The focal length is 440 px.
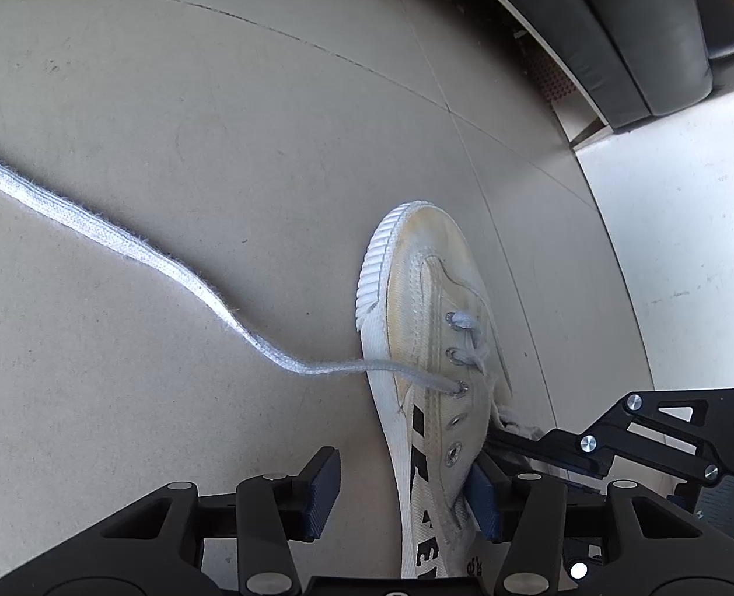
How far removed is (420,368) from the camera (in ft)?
0.686

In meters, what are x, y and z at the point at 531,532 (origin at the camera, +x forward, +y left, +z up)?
(0.069, -0.030, -0.043)

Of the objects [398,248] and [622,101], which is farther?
[622,101]

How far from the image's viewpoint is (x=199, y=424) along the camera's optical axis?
0.157 metres

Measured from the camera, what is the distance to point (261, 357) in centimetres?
18.9

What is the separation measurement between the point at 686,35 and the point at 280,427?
852 mm

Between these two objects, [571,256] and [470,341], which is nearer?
[470,341]

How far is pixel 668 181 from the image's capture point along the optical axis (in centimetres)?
83.4

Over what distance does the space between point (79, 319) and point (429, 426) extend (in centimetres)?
15.7

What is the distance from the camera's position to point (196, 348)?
0.168 meters

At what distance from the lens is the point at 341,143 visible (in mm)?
289

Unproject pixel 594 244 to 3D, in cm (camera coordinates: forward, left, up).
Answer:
(78.7, -45.0, 11.7)

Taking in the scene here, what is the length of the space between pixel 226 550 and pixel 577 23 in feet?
2.484

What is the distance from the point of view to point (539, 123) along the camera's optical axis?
793 millimetres

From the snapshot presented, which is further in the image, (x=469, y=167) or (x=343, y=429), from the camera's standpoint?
(x=469, y=167)

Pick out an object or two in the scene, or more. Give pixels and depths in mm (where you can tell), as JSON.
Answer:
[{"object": "shoe", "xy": [432, 363], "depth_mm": 211}, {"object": "lace", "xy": [105, 235]}, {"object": "floor", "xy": [163, 118], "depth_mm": 191}]

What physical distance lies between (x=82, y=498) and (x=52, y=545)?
0.84 inches

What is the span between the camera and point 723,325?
75.3 cm
